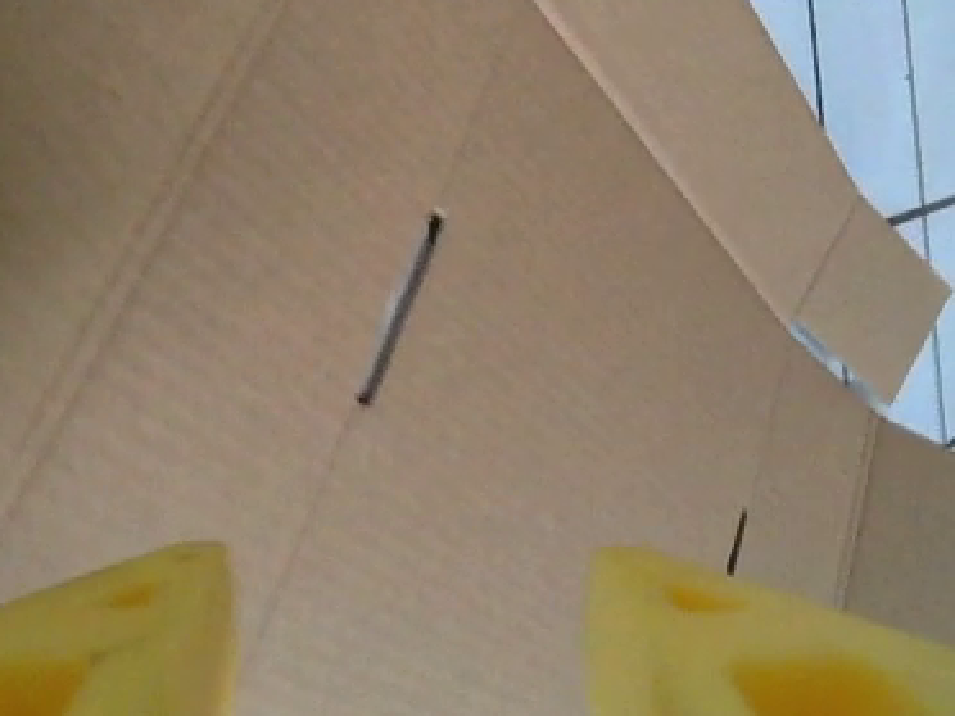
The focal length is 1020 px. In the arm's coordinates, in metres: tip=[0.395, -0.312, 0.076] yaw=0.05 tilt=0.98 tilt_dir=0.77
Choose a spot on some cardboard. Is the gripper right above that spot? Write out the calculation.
Cardboard: pixel (101, 306)
Spot straight below the gripper: (51, 514)
Offset right in the image ≈ 0.005 m
Offset up in the image ≈ 0.028 m
Image right, in the arm's axes = (cos(yaw), sin(yaw)) = (cos(0.05), sin(0.05)) = (0.999, 0.050)
Image up, in the arm's axes = (-sin(yaw), cos(yaw)) = (-0.050, 0.999)
Move = offset right × image right + offset up × image up = 0.005 × (0.999, 0.050) + 0.028 × (-0.050, 0.999) = (0.004, 0.028) m
Goal = tip + move = (0.395, -0.312) + (0.004, 0.028) = (0.399, -0.284) m
Distance to move = √(0.004² + 0.028²) = 0.028 m
Lined up (within 0.02 m)? 0.028 ≥ 0.02, so no
